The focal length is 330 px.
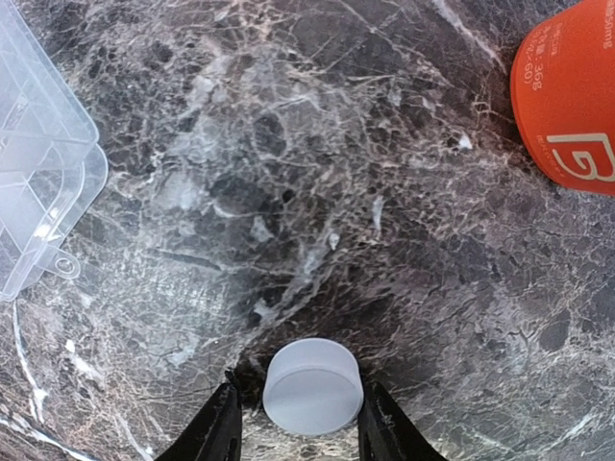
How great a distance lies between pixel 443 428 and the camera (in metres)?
0.100

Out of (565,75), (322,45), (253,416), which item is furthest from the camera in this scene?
(253,416)

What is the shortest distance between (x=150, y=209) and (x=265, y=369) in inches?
2.29

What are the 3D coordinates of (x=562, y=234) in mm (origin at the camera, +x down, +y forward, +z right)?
(1, 83, 86)

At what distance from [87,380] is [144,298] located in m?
0.052

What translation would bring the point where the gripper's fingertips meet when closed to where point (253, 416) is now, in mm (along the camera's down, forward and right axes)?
(11, 6, -16)

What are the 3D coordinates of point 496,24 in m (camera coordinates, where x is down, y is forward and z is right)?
(-0.060, 0.071, 0.057)

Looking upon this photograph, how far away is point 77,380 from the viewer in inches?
3.96

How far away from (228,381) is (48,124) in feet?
0.326

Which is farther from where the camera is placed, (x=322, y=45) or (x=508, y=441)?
(x=508, y=441)

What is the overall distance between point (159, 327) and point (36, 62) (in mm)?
96

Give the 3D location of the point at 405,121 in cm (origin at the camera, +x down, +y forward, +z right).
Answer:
(-2.8, 7.8, 2.8)

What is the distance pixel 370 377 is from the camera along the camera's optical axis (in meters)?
0.095

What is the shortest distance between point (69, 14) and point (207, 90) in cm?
6.0

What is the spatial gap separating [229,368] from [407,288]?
5.9 cm

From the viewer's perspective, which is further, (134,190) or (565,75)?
(134,190)

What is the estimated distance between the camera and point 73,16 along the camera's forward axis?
7.2cm

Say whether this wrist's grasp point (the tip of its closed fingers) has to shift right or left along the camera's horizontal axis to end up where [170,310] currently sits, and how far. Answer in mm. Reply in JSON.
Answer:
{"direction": "left", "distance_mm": 39}

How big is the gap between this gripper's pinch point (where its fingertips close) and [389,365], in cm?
3.0

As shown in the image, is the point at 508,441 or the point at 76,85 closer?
the point at 76,85

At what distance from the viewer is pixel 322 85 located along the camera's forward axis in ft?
0.253

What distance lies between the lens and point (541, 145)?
0.218 feet

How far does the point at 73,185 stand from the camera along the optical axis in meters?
0.082

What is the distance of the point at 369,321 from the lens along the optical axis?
90mm

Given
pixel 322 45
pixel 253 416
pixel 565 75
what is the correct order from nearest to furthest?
pixel 565 75 < pixel 322 45 < pixel 253 416

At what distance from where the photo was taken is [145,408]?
0.101 m

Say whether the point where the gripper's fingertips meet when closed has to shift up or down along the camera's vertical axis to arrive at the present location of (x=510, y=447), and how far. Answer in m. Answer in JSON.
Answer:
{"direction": "down", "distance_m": 0.044}
